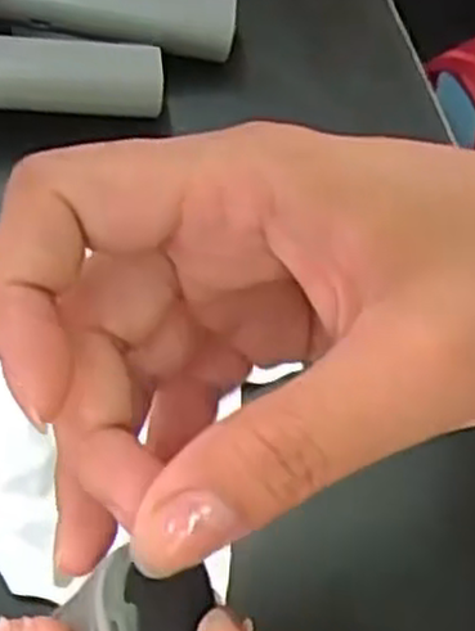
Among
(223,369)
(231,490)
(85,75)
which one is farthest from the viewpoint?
(85,75)

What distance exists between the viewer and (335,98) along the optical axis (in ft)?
1.455

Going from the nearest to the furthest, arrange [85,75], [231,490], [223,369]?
[231,490] < [223,369] < [85,75]

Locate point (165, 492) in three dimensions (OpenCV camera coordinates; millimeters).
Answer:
(-12, 30, 161)

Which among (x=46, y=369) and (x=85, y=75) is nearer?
(x=46, y=369)

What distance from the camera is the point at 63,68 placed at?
1.326 feet

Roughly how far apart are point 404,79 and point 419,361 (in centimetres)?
31.0

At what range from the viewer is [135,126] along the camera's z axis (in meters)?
0.420

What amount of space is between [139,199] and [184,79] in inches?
11.30

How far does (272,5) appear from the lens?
1.513ft

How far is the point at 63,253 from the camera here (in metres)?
0.162

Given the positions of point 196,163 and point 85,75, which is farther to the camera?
point 85,75

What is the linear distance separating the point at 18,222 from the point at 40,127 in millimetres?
260

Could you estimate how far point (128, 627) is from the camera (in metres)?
0.165

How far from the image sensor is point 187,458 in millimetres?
162

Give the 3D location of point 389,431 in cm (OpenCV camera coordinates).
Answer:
(2.5, 1.9, 16.0)

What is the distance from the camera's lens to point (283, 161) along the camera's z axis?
6.51 inches

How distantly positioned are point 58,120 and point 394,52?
6.32 inches

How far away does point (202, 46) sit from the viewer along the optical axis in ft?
1.394

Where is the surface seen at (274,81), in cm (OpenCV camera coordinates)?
(1.7, -10.9, 44.2)

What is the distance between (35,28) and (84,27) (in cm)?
2.2

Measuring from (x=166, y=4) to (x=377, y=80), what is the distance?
103 millimetres

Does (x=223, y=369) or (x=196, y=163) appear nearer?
(x=196, y=163)
